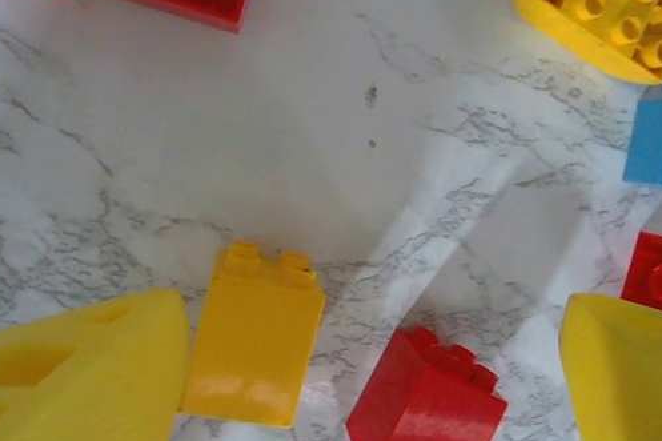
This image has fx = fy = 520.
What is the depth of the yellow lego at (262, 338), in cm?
14.0
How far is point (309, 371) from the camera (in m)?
0.177
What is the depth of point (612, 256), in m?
0.202
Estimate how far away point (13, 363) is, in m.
0.071
